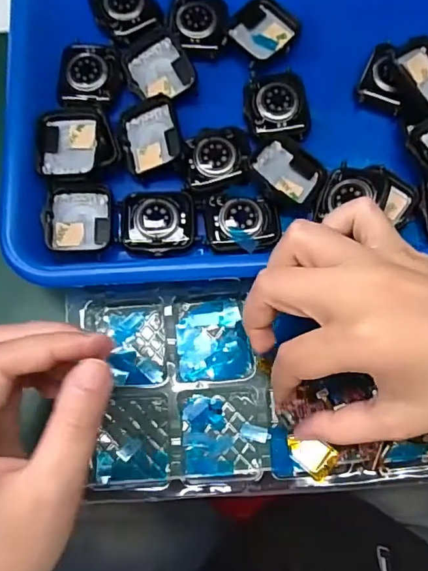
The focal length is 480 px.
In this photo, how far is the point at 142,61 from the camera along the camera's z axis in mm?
307

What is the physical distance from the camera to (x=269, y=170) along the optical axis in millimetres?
279

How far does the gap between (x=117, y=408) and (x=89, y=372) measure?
8.3 cm

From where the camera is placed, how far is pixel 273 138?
0.935 ft

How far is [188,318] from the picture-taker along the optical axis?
11.05 inches

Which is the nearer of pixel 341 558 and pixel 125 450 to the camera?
pixel 125 450

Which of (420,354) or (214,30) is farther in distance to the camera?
(214,30)

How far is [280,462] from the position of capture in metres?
0.255

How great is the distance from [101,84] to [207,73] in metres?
0.063

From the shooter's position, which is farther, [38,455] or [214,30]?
[214,30]

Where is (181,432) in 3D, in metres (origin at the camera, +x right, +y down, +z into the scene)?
(-0.018, 0.084, 0.264)

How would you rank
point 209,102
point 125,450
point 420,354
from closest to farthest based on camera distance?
point 420,354, point 125,450, point 209,102

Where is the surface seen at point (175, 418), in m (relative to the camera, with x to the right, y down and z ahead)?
(-0.021, 0.075, 0.264)

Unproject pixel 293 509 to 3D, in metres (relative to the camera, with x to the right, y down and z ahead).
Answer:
(0.059, 0.167, 0.337)

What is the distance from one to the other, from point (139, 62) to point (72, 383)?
8.26 inches

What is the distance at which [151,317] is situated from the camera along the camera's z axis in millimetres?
283

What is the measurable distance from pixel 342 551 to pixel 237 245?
0.762 feet

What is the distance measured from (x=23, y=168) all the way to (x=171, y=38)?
11.9 centimetres

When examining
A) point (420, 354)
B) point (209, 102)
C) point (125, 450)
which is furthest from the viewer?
point (209, 102)

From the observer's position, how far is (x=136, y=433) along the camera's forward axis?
265 mm

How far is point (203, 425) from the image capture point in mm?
266

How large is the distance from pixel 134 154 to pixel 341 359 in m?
0.180

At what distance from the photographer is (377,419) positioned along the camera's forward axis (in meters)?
0.205
